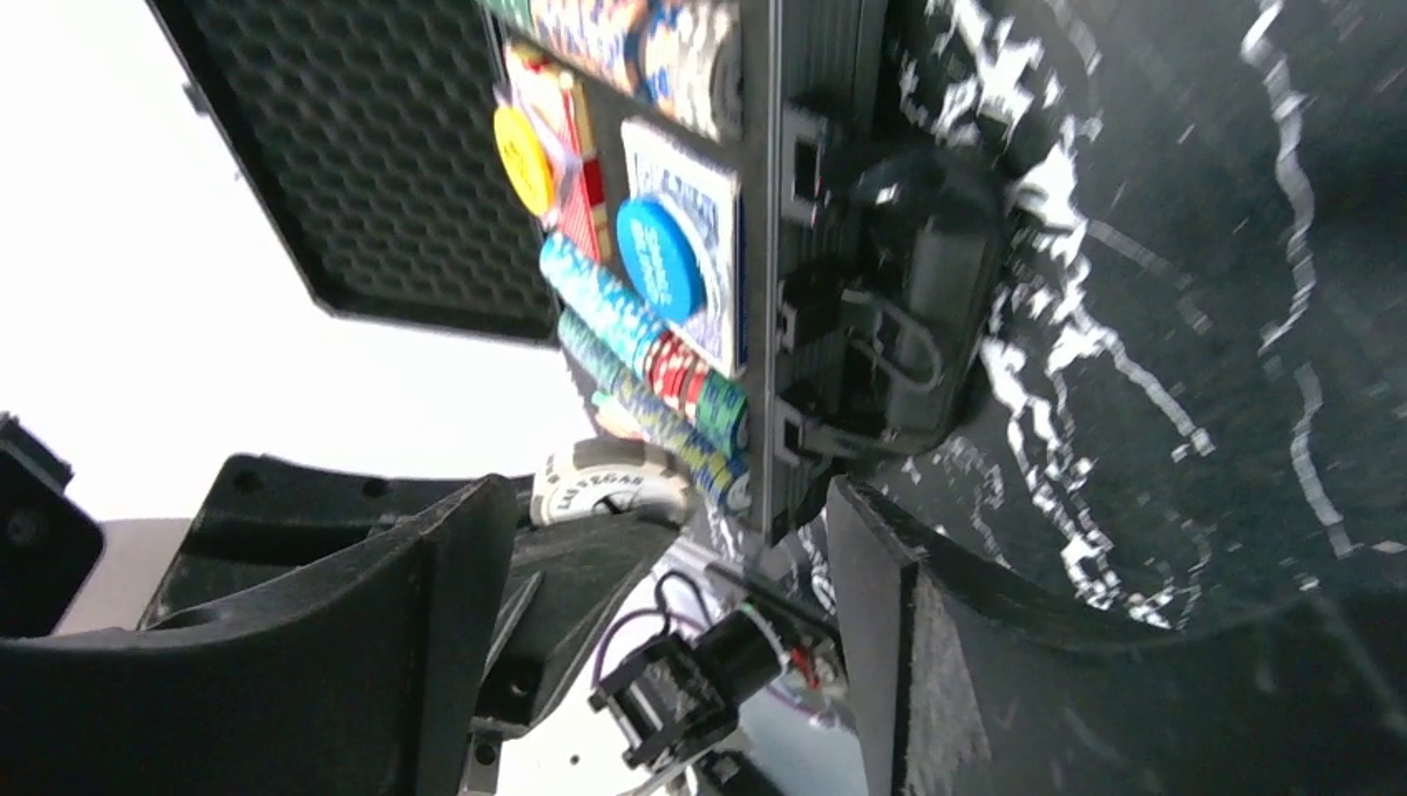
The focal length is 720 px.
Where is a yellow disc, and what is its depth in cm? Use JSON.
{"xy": [525, 161], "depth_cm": 33.7}
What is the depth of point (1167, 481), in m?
0.218
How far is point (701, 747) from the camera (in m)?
0.515
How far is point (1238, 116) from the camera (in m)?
0.160
